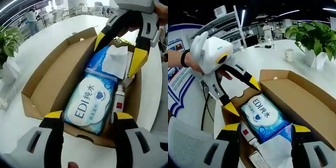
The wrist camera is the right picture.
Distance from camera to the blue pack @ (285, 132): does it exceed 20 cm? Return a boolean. False
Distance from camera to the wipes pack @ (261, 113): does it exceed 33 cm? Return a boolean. False
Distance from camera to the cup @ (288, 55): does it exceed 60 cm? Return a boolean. False
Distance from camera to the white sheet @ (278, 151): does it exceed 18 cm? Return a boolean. False
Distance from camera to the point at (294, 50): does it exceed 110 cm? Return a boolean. False
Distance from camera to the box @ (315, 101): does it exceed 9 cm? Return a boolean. True
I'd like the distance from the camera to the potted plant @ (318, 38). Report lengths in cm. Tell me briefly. Estimated at 19.7 cm.
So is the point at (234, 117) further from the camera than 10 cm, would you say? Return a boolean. True
